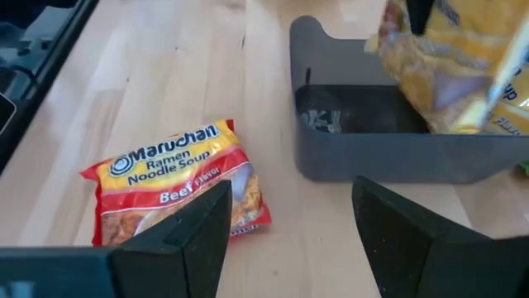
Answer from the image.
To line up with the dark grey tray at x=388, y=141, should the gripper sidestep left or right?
Right
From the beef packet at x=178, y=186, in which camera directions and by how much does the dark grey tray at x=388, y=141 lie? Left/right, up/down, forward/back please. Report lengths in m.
Right 0.153 metres; up 0.034 metres; back 0.021 metres
